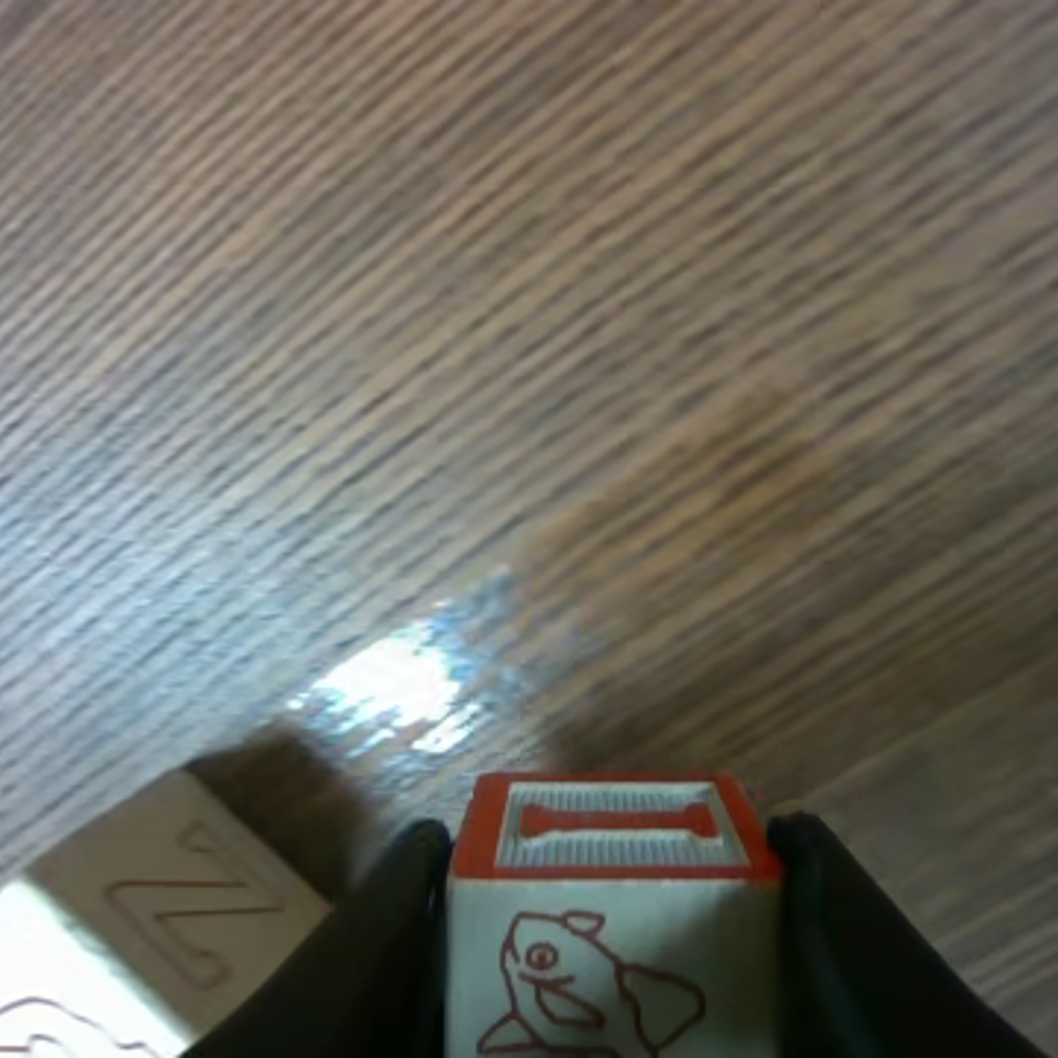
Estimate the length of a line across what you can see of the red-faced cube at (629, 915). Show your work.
True span ≈ 2.8 cm
Edge pixels: (451, 913), (774, 918)
Span in the image = √((774 - 451)² + (918 - 913)²) = 323 px
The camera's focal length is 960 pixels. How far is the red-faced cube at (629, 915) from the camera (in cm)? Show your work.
Distance from the camera = focal length × true span / span in the image = 960 × 2.8 / 323 = 8.3 cm
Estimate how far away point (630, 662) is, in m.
0.116
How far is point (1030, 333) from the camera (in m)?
0.105
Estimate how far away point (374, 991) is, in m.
0.066
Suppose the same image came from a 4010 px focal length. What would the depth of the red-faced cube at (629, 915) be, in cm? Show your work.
Distance from the camera = focal length × true span / span in the image = 4010 × 2.8 / 323 = 34.8 cm
